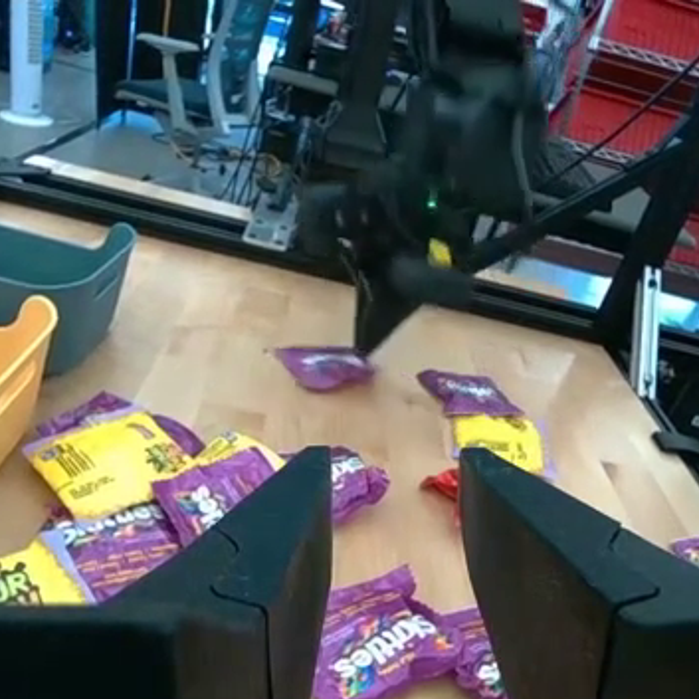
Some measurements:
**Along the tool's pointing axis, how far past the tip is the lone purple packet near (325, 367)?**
42.5 centimeters

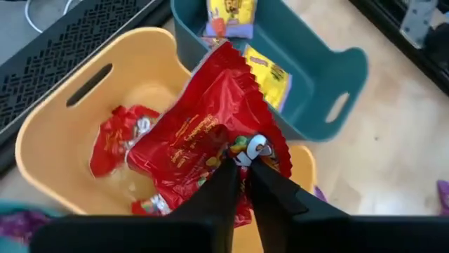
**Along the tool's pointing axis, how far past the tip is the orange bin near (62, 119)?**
6.2 centimeters

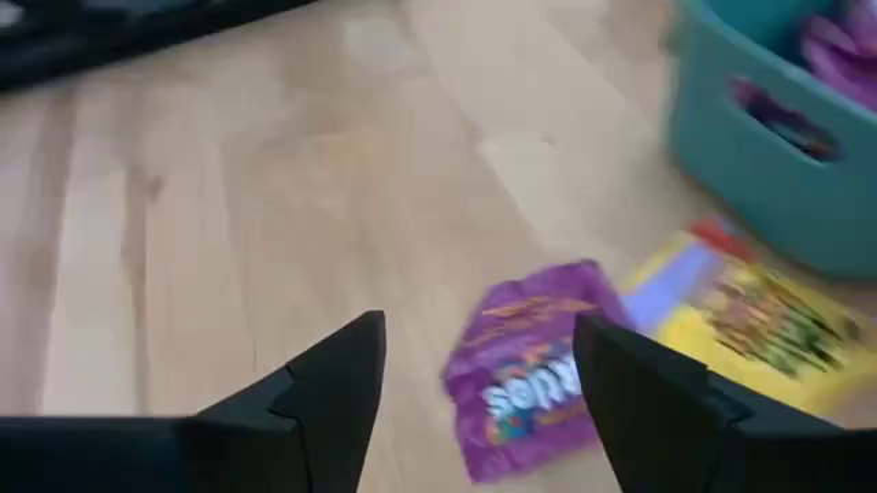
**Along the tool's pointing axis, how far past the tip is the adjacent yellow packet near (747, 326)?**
5.0 centimeters

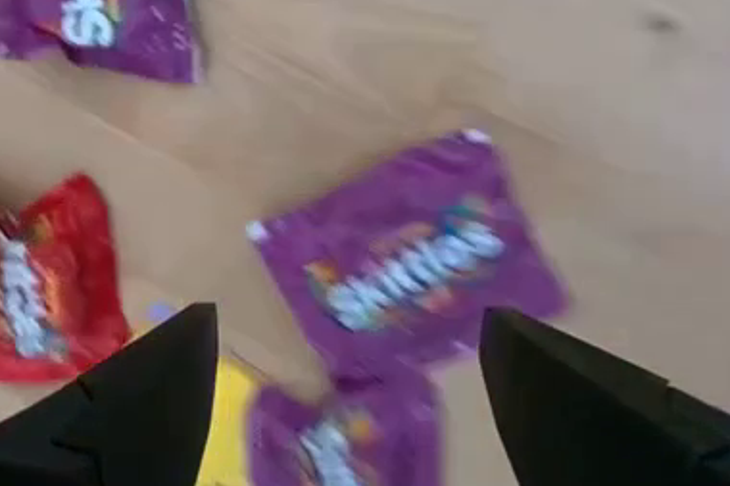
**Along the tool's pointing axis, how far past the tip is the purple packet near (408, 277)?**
8.3 centimeters

